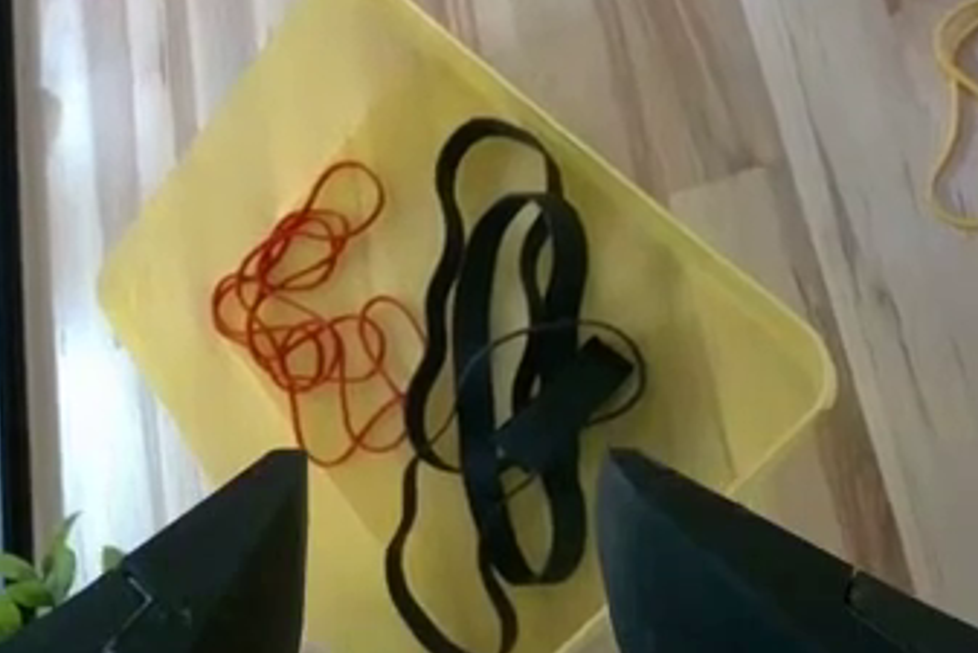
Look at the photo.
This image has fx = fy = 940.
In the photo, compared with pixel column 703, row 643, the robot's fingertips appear higher.
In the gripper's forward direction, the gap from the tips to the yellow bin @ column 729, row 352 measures 21.7 cm.
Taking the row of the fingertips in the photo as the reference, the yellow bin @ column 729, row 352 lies above it.
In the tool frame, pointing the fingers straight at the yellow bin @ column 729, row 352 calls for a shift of 11.3 cm to the right and 6.4 cm down.
